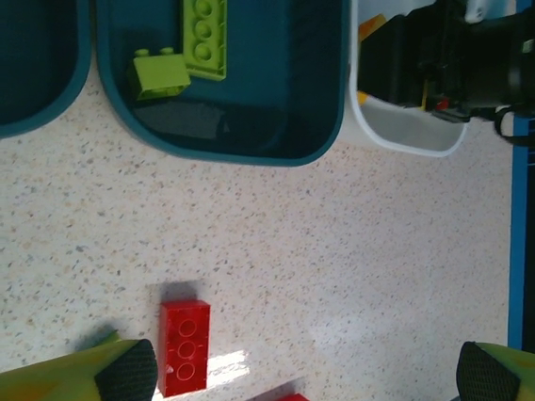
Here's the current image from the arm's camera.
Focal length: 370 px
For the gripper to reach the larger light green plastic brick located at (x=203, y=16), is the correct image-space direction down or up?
up
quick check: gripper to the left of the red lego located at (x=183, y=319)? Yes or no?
no
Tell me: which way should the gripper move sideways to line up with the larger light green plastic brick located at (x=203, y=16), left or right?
left
